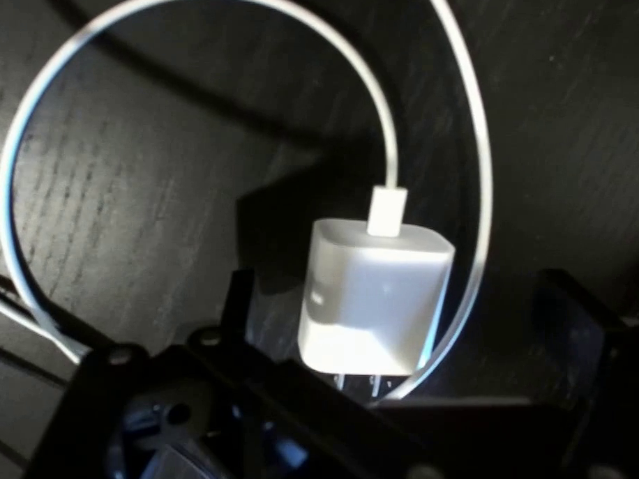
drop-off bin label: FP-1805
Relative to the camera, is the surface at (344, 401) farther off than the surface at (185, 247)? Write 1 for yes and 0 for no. 0
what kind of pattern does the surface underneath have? a faint wood grain
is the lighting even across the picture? no, bright spots and dark shadows
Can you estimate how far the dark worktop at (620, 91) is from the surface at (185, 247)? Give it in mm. 154 millimeters
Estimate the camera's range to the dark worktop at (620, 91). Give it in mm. 175 millimeters
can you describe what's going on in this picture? a white charger plug with a white cable plugged into it is lying on a dark surface. the cable loops around to the left and also runs down the right side of the plug. black gripper parts show along the bottom and right edges.
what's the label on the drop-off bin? FP-1805
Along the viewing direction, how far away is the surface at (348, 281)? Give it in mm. 148 millimeters
